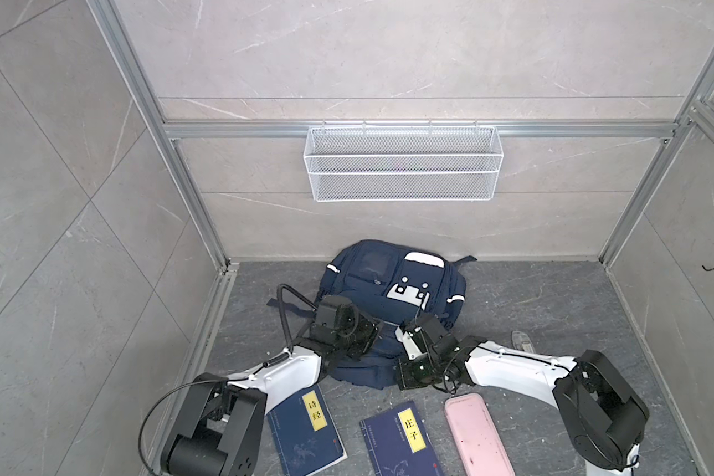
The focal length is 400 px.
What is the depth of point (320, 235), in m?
1.20
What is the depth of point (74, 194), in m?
0.71
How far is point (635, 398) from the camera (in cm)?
53.0
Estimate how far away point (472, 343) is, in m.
0.70
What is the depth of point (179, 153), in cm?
98.8
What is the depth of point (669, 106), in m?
0.92
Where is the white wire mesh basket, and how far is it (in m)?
(423, 168), 0.901 m
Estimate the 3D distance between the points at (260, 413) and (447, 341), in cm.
37.6
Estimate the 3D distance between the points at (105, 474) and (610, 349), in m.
1.16
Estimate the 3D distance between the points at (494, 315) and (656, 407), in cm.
42.9
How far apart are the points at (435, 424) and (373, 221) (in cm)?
58.6
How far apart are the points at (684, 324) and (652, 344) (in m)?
0.13
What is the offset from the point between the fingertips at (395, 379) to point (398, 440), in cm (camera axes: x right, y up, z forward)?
0.6, -12.0, -5.6
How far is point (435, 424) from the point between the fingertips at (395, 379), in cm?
13.2
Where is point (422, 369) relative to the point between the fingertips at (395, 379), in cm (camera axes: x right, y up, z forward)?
5.3, 4.4, -12.4
